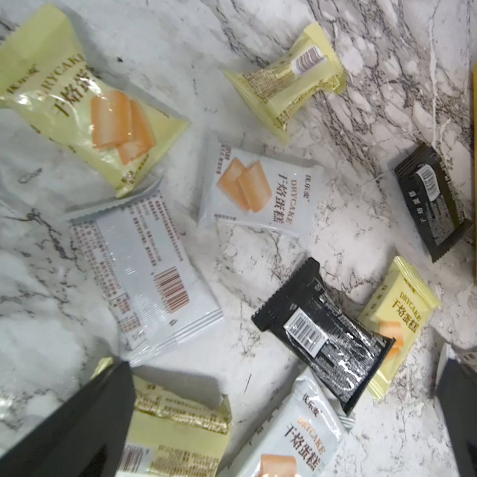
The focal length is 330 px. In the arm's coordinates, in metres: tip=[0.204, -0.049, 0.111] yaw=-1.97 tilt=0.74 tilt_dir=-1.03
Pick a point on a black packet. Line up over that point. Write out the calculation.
Black packet: pixel (344, 352)
Going straight down, the gripper lands at: (199, 309)
Offset right in the image ≈ 0.088 m
Offset up in the image ≈ -0.031 m
Image right, in the arm's axes = (cos(yaw), sin(yaw)) = (cos(-1.97), sin(-1.97)) = (-0.389, -0.921)
Image up, in the arm's axes = (-sin(yaw), cos(yaw)) = (0.921, -0.389)
Move = offset right × image right + offset up × image up = 0.088 × (-0.389, -0.921) + (-0.031) × (0.921, -0.389) = (-0.063, -0.069) m
New position = tip + move = (0.204, -0.049) + (-0.063, -0.069) = (0.141, -0.118) m
Length of the move = √((-0.063)² + (-0.069)²) = 0.093 m
Lined up to begin with (within 0.02 m)? 0.093 ≥ 0.02, so no
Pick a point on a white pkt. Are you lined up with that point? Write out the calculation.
White pkt: pixel (162, 303)
Going straight down, the gripper lands at: (199, 309)
Offset right in the image ≈ -0.020 m
Offset up in the image ≈ 0.007 m
Image right, in the arm's axes = (cos(yaw), sin(yaw)) = (cos(-1.97), sin(-1.97)) = (-0.389, -0.921)
Image up, in the arm's axes = (-sin(yaw), cos(yaw)) = (0.921, -0.389)
Move = offset right × image right + offset up × image up = -0.020 × (-0.389, -0.921) + 0.007 × (0.921, -0.389) = (0.014, 0.016) m
New position = tip + move = (0.204, -0.049) + (0.014, 0.016) = (0.218, -0.033) m
Length of the move = √(0.014² + 0.016²) = 0.021 m
Lined up (within 0.02 m)? 0.021 ≥ 0.02, so no
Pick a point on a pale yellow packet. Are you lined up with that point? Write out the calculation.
Pale yellow packet: pixel (34, 76)
Going straight down, the gripper lands at: (199, 309)
Offset right in the image ≈ -0.077 m
Offset up in the image ≈ 0.102 m
Image right, in the arm's axes = (cos(yaw), sin(yaw)) = (cos(-1.97), sin(-1.97)) = (-0.389, -0.921)
Image up, in the arm's axes = (-sin(yaw), cos(yaw)) = (0.921, -0.389)
Move = offset right × image right + offset up × image up = -0.077 × (-0.389, -0.921) + 0.102 × (0.921, -0.389) = (0.124, 0.031) m
New position = tip + move = (0.204, -0.049) + (0.124, 0.031) = (0.328, -0.018) m
Length of the move = √(0.124² + 0.031²) = 0.128 m
Lined up (within 0.02 m)? 0.128 ≥ 0.02, so no
